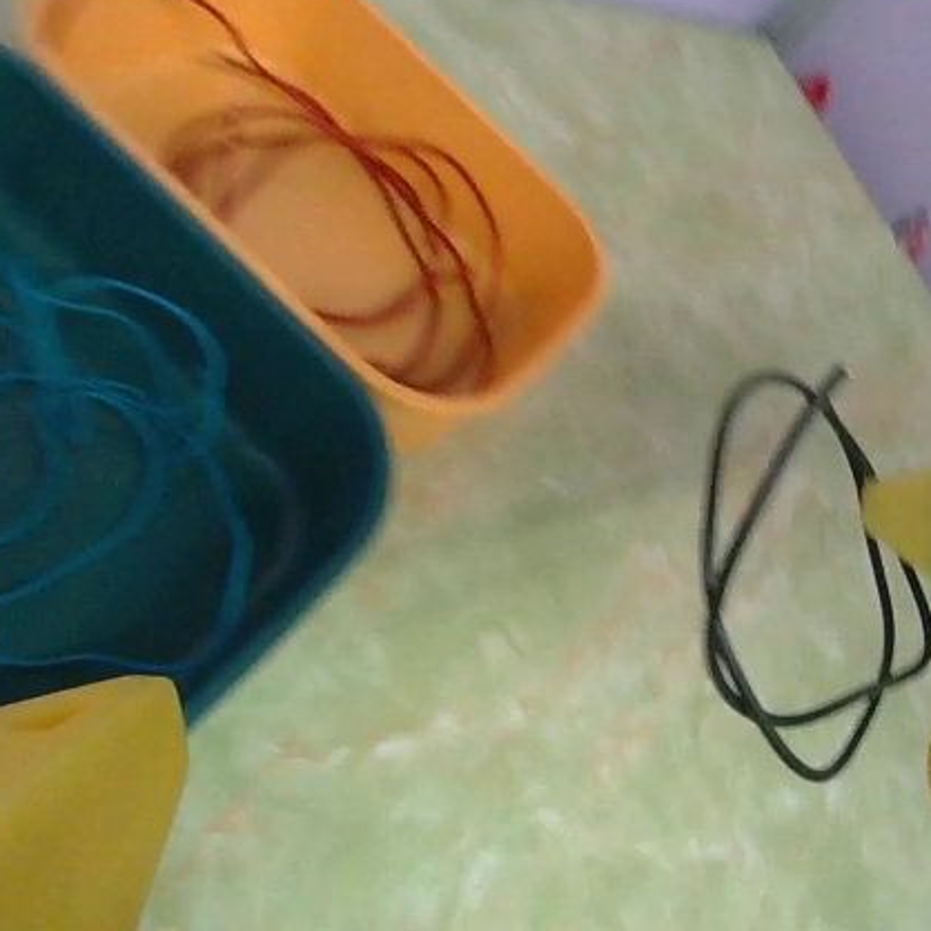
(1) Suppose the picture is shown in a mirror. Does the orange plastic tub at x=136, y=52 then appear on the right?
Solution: yes
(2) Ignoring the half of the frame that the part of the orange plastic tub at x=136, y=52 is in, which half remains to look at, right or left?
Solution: right
